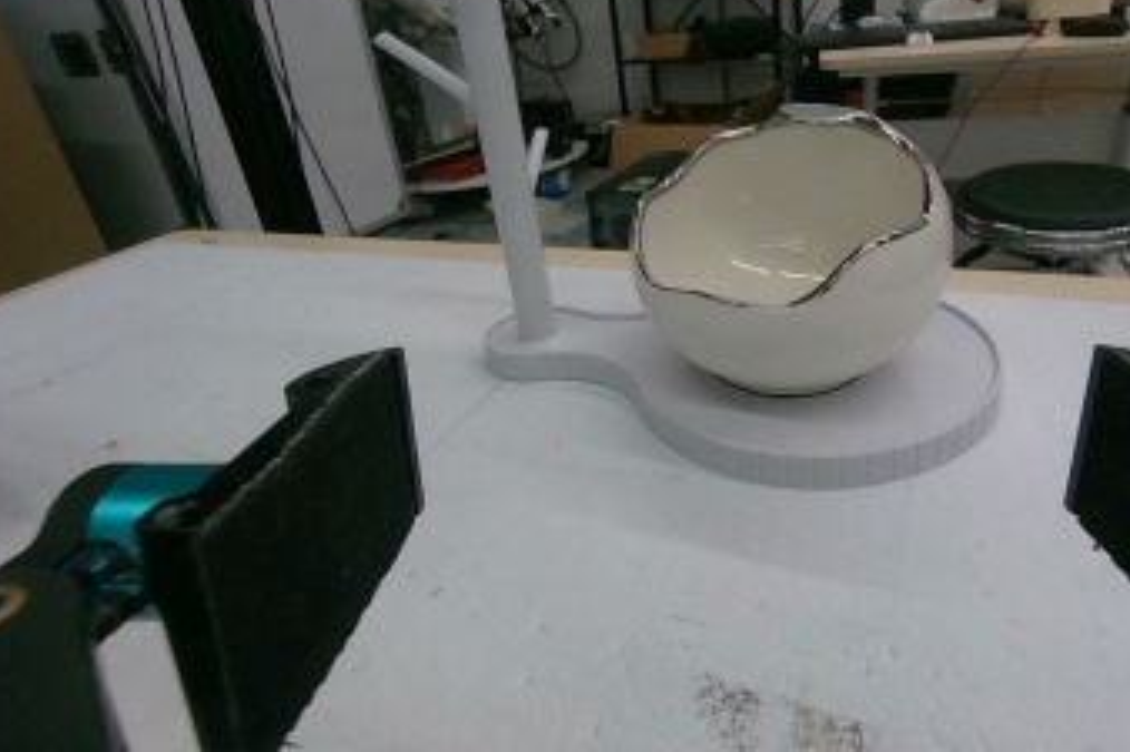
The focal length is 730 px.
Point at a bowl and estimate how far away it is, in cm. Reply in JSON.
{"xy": [790, 242], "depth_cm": 34.0}
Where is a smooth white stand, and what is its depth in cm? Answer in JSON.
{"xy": [870, 432], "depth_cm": 28.4}
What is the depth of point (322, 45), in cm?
231.9
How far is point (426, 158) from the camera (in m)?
2.84
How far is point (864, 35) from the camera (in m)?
1.44
